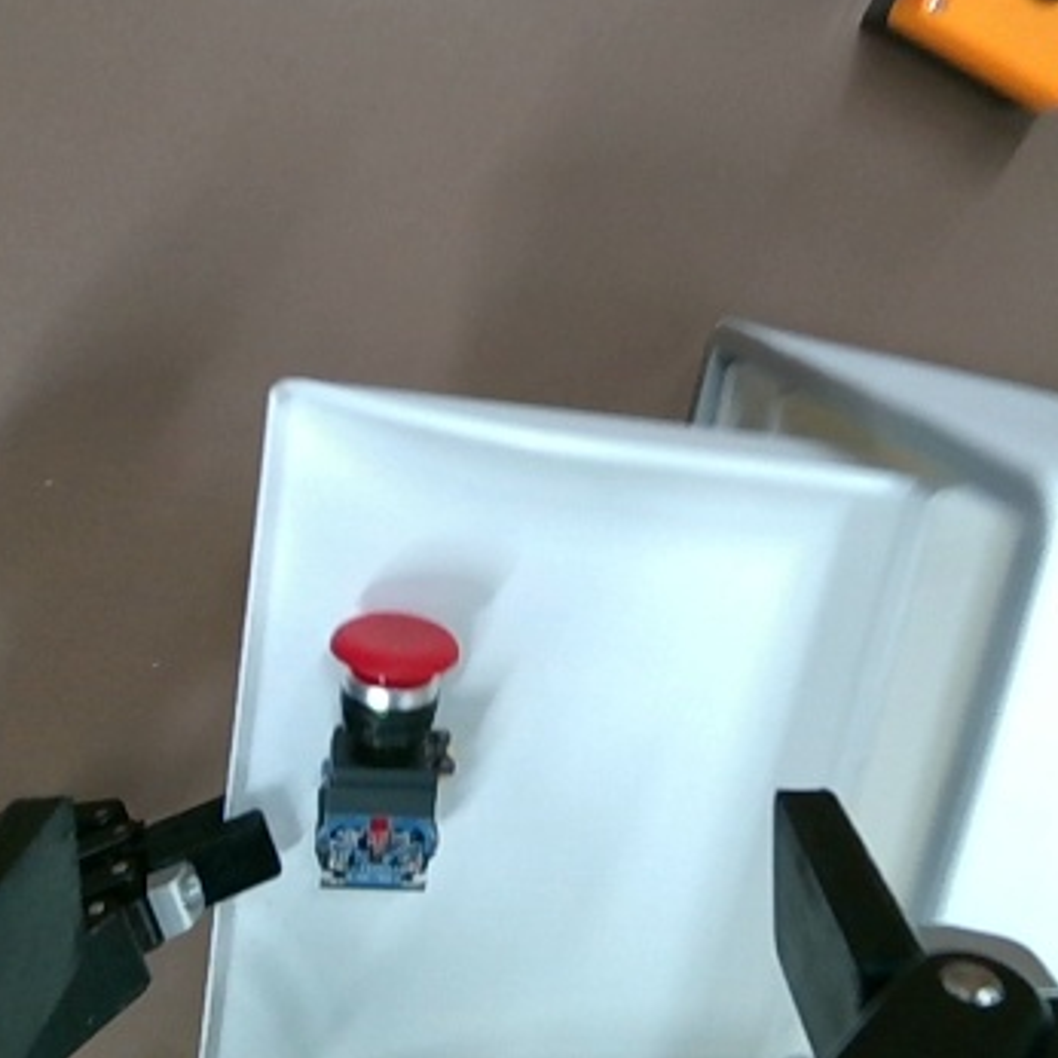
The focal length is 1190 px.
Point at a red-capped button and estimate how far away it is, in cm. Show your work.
Pixel: (405, 652)
Edges: (331, 651), (457, 651)
Size in pixels = 457 - 331 = 126 px
Physical size: about 3.5 cm
Distance from the camera = focal length * physical size / size in pixels = 1190 * 3.5 / 126 = 33.1 cm
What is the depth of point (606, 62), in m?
0.49
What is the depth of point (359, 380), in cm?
51.1
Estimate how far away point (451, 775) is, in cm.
35.6
